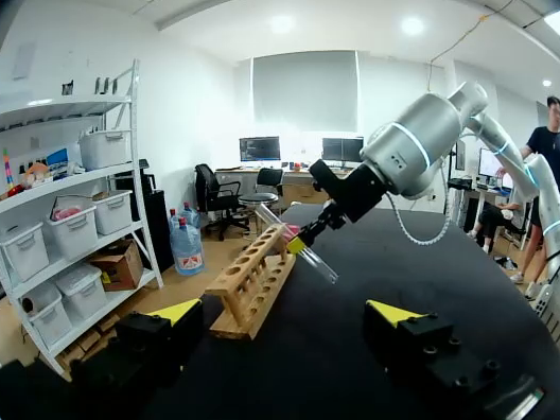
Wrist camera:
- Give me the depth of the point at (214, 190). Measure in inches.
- 100.0 in or so.
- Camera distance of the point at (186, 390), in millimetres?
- The depth is 176 mm.
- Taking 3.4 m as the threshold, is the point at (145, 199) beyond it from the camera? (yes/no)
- No.
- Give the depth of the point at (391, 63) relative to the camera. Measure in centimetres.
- It's roughly 208.7 cm from the lens.
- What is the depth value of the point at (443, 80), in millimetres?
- That's 1883 mm.
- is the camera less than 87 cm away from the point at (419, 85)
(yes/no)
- No.
